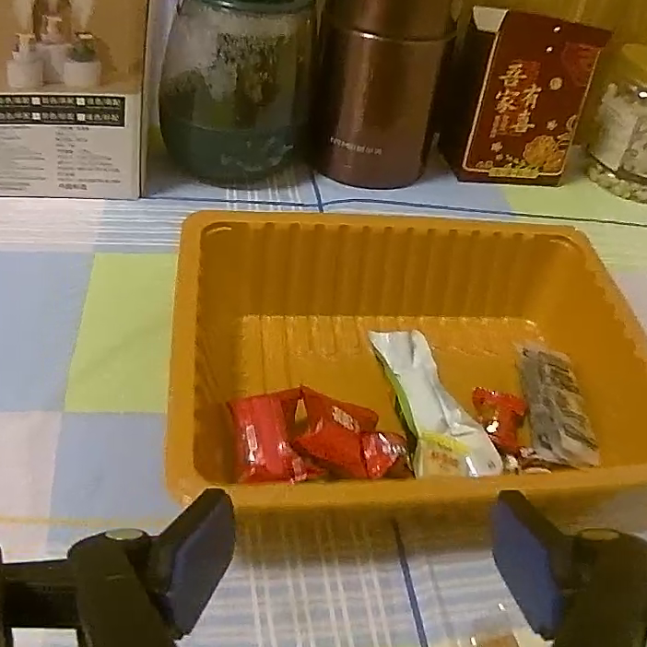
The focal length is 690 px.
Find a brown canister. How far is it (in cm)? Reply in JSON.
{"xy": [395, 0], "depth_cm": 48.1}
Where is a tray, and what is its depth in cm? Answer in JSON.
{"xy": [278, 299], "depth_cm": 44.6}
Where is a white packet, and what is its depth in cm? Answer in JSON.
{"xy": [452, 445], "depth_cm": 36.5}
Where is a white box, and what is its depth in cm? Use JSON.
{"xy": [58, 17], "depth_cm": 40.1}
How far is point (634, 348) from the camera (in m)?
0.389
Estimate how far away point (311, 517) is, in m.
0.346
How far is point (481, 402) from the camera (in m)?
0.408
